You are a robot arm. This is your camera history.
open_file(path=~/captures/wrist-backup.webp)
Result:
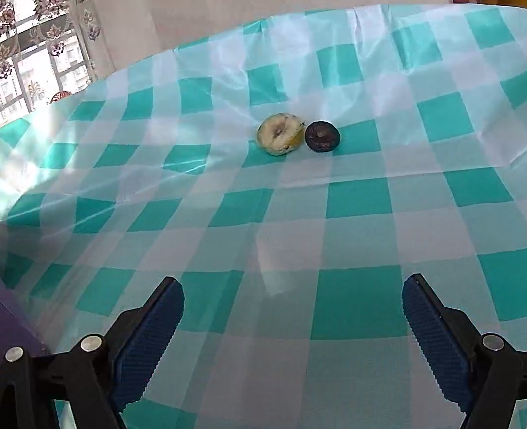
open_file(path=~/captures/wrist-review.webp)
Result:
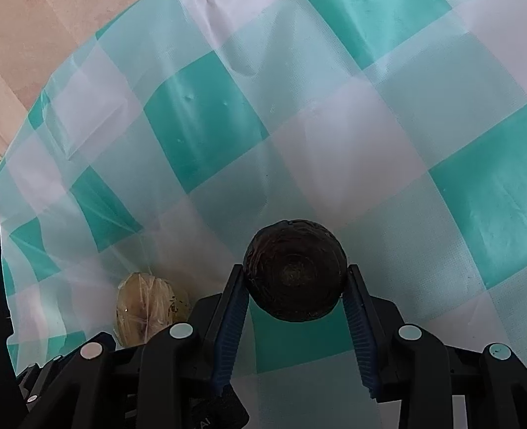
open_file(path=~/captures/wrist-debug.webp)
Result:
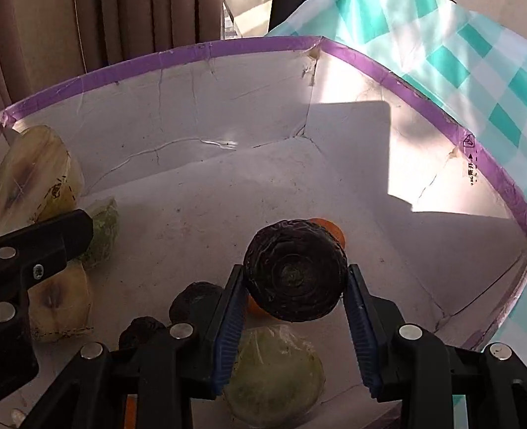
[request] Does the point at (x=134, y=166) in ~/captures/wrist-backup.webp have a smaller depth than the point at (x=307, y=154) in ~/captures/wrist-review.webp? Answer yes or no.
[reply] No
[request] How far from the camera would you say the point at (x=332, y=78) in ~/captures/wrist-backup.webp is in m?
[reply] 0.37 m
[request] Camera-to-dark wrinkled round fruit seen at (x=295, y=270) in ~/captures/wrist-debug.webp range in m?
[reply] 0.11 m
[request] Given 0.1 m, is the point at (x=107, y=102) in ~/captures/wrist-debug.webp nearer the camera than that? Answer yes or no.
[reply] No
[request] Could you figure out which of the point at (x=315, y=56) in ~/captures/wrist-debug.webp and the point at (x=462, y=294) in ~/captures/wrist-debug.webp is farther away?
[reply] The point at (x=315, y=56) in ~/captures/wrist-debug.webp
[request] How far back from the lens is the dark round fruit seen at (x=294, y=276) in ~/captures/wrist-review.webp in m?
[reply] 0.11 m
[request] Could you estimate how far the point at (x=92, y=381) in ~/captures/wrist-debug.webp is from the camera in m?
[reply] 0.06 m
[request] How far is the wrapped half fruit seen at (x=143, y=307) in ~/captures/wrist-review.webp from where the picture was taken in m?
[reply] 0.17 m
